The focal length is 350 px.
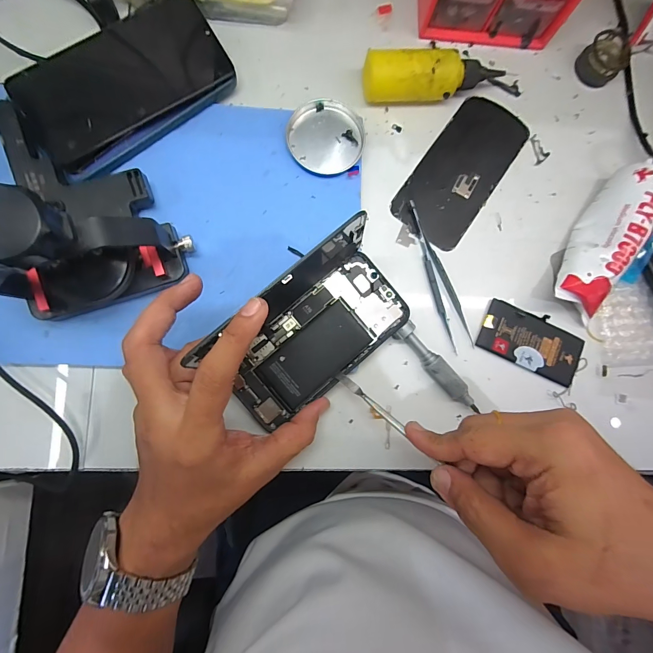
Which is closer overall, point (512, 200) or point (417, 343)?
point (417, 343)

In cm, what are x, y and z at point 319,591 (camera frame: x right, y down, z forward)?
(-0.5, 19.8, 26.1)

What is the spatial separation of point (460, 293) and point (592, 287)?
0.337 feet

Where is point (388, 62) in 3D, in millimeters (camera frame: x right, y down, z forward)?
(51, -215, 284)

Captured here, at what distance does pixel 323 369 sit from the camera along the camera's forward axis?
0.272m

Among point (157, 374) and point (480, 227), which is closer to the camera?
point (157, 374)

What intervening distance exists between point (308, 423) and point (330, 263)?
0.404 ft

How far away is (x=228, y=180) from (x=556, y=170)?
0.298 metres

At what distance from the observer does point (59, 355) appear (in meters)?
0.264

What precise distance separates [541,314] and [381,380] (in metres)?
0.151

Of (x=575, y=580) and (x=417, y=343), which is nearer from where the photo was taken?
(x=575, y=580)

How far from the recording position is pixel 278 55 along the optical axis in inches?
12.40

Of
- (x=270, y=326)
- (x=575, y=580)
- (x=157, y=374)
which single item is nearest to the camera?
(x=575, y=580)

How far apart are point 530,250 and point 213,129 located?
295mm

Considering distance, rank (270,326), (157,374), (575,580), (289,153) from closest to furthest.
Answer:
(575,580) → (157,374) → (270,326) → (289,153)

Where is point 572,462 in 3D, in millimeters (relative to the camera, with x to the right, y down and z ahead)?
(113, 63, 160)

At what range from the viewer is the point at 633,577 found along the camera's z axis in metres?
0.149

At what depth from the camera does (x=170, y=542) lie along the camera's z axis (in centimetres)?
21.4

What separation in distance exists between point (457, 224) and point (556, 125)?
0.142 metres

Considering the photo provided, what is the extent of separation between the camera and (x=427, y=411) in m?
0.287

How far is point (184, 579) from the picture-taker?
23.5cm

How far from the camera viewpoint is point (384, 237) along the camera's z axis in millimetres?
300

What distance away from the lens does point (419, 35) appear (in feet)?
1.077
